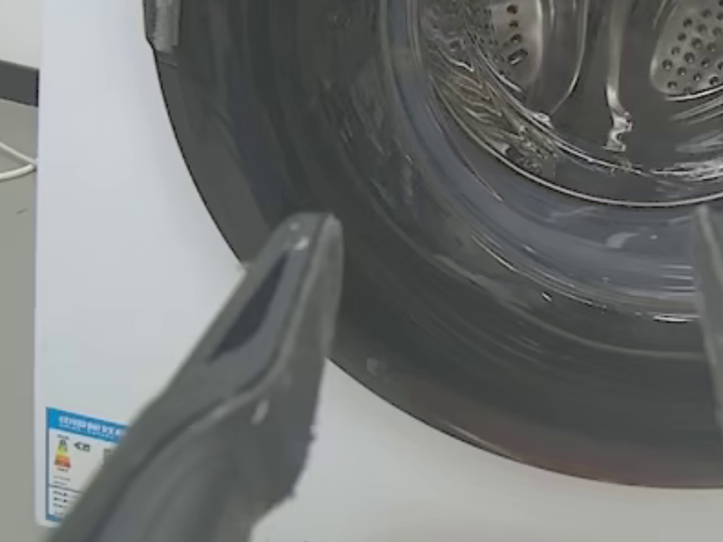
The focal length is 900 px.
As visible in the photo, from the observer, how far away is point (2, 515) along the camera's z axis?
73.1 centimetres

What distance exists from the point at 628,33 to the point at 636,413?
0.207 metres

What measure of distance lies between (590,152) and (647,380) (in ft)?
0.433

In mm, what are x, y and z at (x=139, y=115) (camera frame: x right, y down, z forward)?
(-111, -80, 479)

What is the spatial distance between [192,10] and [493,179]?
0.612 ft

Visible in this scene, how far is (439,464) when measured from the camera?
588mm

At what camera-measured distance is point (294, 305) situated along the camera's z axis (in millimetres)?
95

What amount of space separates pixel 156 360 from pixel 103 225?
0.094m

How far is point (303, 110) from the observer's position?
43.3cm

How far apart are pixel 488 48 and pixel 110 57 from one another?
18.9cm

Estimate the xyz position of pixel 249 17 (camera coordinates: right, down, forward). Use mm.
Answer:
(-50, -113, 408)

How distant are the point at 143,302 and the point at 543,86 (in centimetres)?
26.0

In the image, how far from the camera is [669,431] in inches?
18.77

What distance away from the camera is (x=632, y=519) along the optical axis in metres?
0.592

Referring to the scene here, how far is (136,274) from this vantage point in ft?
1.776

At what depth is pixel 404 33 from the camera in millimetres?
444

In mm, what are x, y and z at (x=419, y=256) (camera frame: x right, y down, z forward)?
(30, -7, 475)

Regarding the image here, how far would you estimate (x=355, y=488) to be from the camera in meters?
0.614
